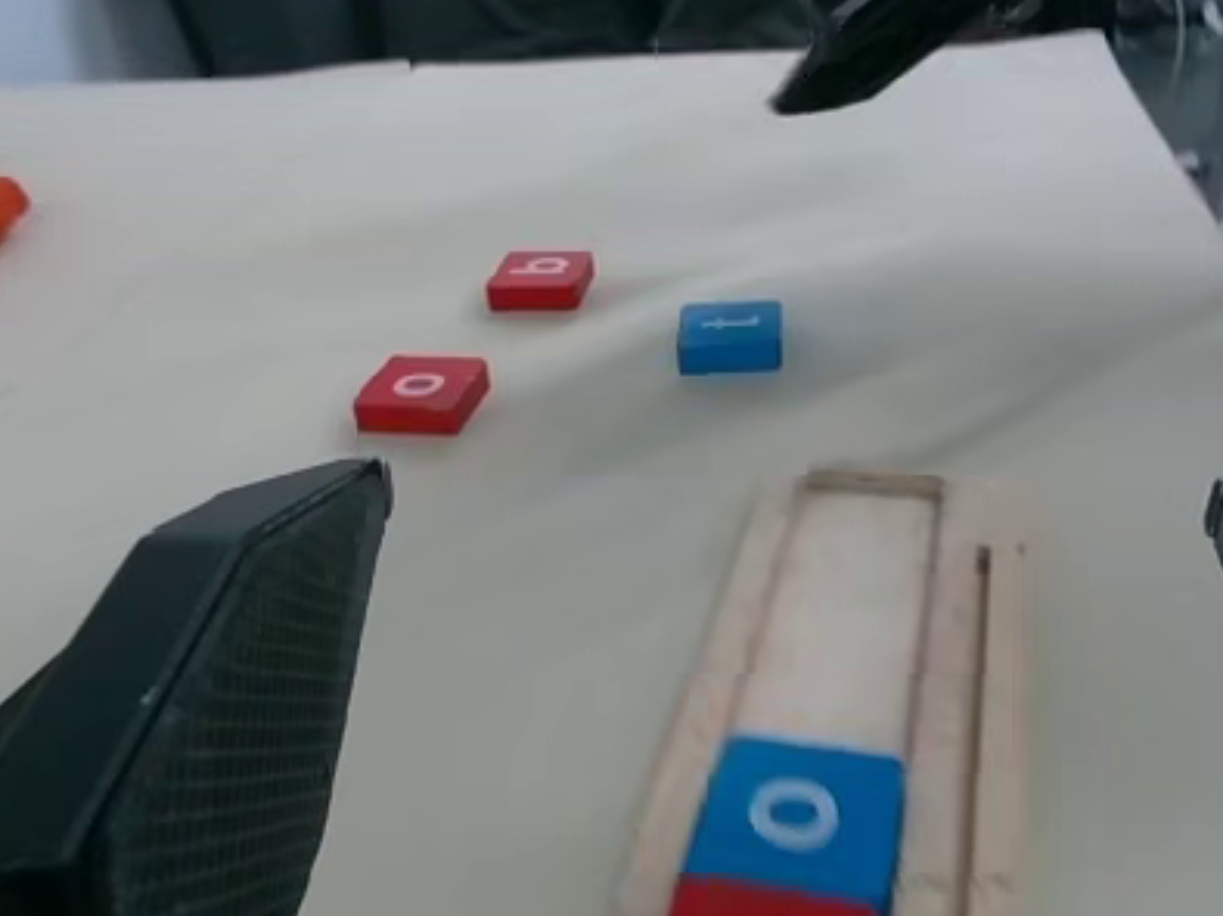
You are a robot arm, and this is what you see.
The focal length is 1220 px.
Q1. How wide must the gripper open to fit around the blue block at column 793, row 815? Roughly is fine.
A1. Roughly 0.03 m

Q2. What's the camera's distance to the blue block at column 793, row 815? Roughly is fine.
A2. Roughly 0.19 m

